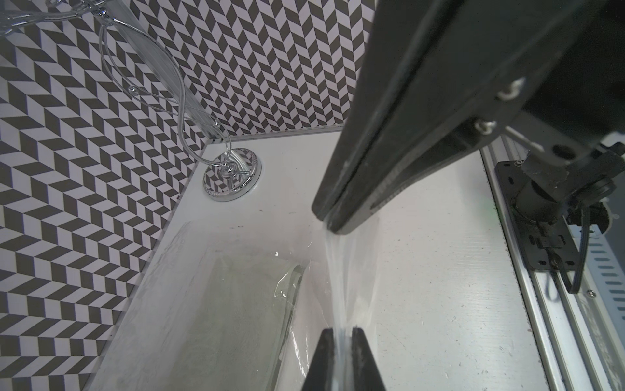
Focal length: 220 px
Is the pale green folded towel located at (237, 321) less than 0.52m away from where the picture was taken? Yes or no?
yes
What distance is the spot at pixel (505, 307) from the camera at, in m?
0.300m from the camera.
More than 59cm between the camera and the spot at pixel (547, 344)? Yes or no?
no
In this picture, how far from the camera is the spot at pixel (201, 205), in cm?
I'd estimate 50.7cm.
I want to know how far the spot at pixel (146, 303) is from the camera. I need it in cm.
Around 41.5cm.
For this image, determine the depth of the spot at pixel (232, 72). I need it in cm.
Maybe 53.0cm.
